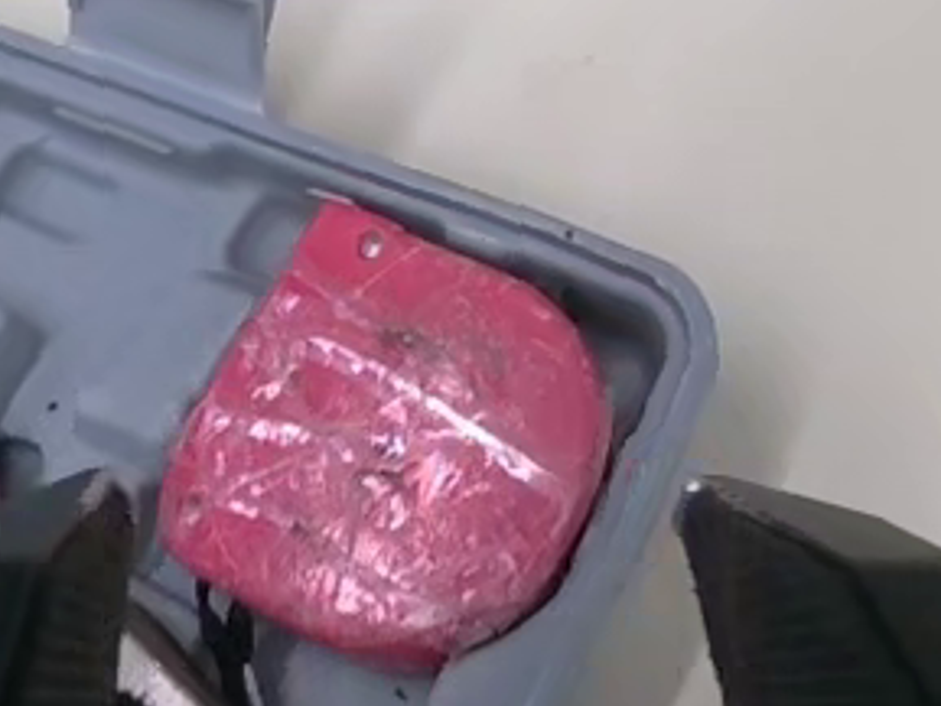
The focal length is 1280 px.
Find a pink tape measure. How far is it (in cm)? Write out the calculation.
Location: (395, 437)
Opposite edges: (305, 636), (491, 263)
Apparent size = √((491 - 305)² + (636 - 263)²) = 417 px
Physical size ≈ 5.6 cm
Distance = focal length × physical size / apparent size = 1280 × 5.6 / 417 = 17.2 cm
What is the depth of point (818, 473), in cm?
16.8
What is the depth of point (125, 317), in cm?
19.1
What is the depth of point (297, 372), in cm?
17.0
